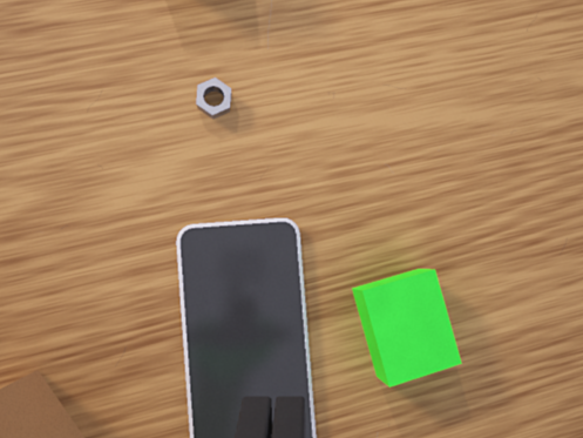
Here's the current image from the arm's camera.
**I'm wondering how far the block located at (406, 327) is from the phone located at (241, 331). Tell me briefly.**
Straight line: 9.4 cm.

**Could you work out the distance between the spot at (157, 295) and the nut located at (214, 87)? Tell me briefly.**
Approximately 12.6 cm.

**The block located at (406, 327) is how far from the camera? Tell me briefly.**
Close to 29.7 cm.

